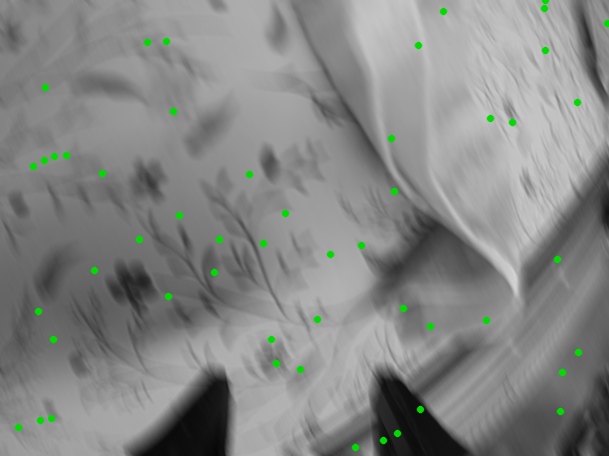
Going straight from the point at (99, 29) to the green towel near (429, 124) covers 150 millimetres.
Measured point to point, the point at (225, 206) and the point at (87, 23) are 109 millimetres apart.
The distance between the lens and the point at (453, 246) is 164 millimetres.
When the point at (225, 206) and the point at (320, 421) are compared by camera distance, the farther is the point at (320, 421).
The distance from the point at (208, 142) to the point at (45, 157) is 74 millimetres.
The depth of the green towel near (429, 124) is 119 millimetres.
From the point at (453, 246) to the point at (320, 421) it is 127 millimetres.
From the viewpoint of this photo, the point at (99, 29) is 108 millimetres away.
